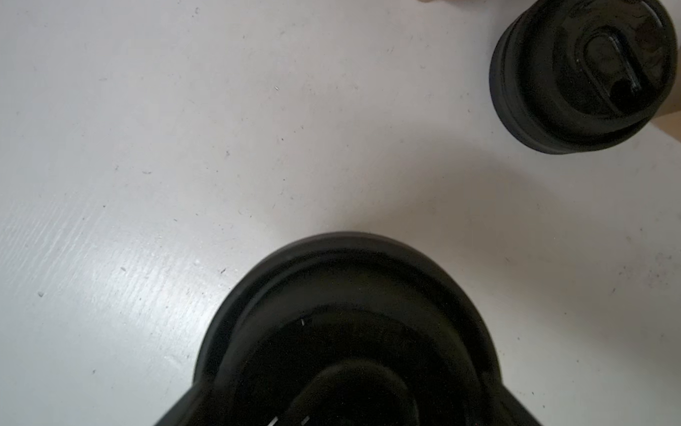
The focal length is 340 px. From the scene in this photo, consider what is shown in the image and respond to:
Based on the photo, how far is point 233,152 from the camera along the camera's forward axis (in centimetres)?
20.5

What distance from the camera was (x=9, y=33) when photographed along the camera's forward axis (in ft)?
0.652

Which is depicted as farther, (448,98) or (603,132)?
(448,98)

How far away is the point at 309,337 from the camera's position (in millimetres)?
83

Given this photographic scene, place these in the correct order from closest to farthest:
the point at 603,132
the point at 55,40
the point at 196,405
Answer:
1. the point at 196,405
2. the point at 603,132
3. the point at 55,40

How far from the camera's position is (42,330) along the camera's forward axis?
0.669 ft

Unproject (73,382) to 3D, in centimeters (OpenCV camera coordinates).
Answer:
(-15.8, 9.4, 20.5)

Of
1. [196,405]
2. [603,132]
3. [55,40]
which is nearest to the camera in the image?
[196,405]

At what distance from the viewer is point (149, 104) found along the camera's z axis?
20.3cm

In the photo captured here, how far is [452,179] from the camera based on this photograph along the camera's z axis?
0.210 metres

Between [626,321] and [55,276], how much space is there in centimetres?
35.7

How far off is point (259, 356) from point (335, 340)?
0.019 meters

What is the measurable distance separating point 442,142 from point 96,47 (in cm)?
21.6

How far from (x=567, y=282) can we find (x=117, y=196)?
0.284 metres

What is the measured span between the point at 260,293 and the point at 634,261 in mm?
246

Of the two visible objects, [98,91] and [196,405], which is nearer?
[196,405]

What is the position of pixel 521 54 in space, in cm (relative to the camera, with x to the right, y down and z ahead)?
(9.9, -8.2, 18.0)

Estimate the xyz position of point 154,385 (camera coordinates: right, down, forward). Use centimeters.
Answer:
(-11.2, 9.7, 20.7)

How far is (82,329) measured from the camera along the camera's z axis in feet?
0.671

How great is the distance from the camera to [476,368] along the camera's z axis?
0.093 m

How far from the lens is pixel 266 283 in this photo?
0.315 ft
